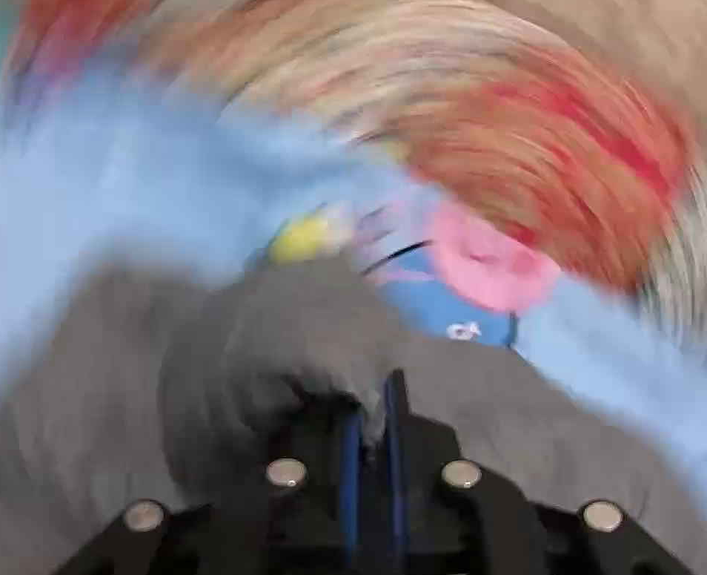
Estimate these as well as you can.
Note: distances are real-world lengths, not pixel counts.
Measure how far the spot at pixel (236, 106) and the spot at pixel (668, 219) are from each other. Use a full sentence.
The actual distance between the spot at pixel (236, 106) and the spot at pixel (668, 219) is close to 47 cm.
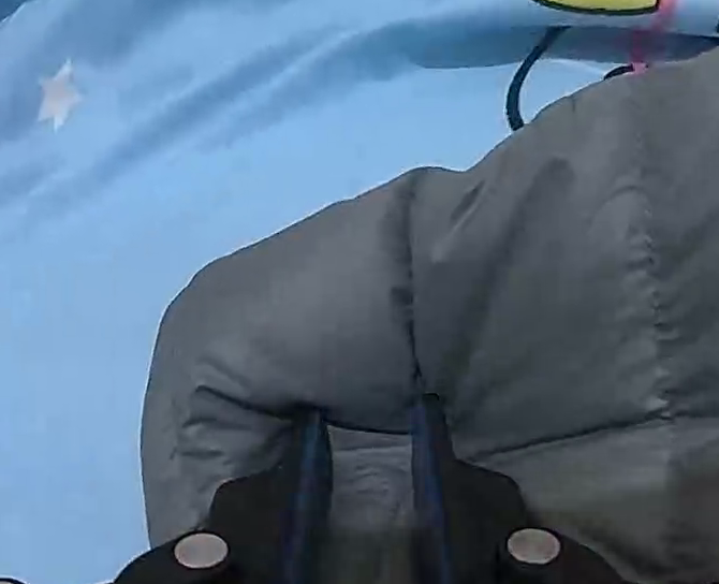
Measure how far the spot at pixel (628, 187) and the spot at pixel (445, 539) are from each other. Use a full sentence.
The actual distance between the spot at pixel (628, 187) and the spot at pixel (445, 539) is close to 6 cm.
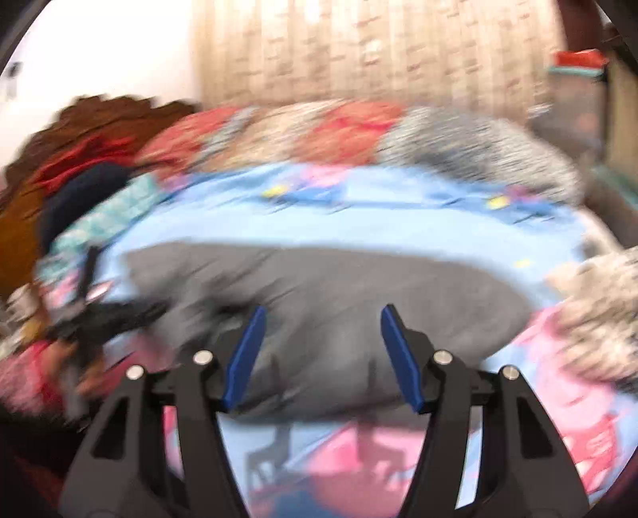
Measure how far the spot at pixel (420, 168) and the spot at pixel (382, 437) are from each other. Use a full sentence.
The actual distance between the spot at pixel (420, 168) and the spot at pixel (382, 437) is close to 61 cm.
